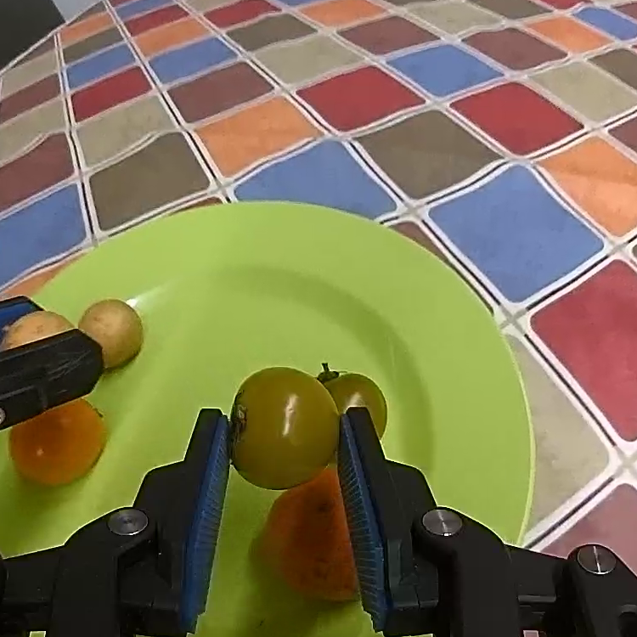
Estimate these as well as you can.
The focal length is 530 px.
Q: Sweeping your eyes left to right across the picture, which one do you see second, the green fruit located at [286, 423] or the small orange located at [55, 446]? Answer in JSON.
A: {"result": "the green fruit"}
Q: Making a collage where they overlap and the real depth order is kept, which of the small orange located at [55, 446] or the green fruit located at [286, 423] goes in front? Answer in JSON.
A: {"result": "the green fruit"}
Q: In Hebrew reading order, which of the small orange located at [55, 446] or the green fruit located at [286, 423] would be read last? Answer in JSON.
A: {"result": "the small orange"}
